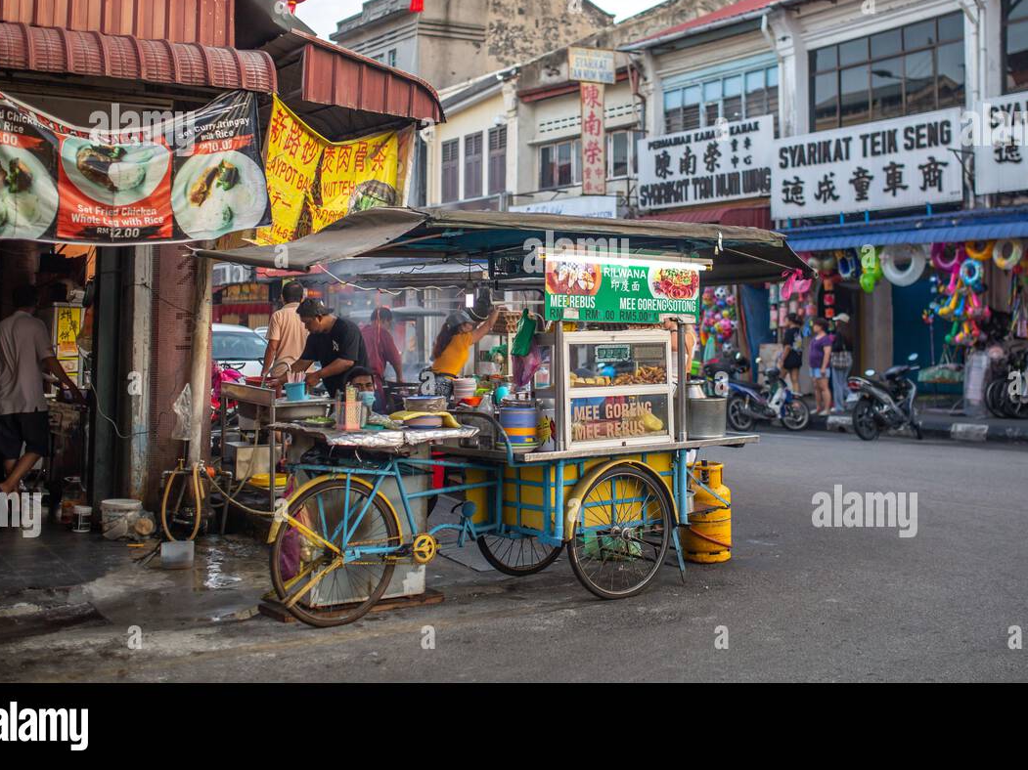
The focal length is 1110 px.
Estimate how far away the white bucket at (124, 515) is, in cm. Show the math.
Edge pixels: (99, 509), (143, 509)
Actual size ≈ 33.5 cm
Apparent size = 143 - 99 = 44 px
Distance = focal length * actual size / apparent size = 1110 * 33.5 / 44 = 845.1 cm
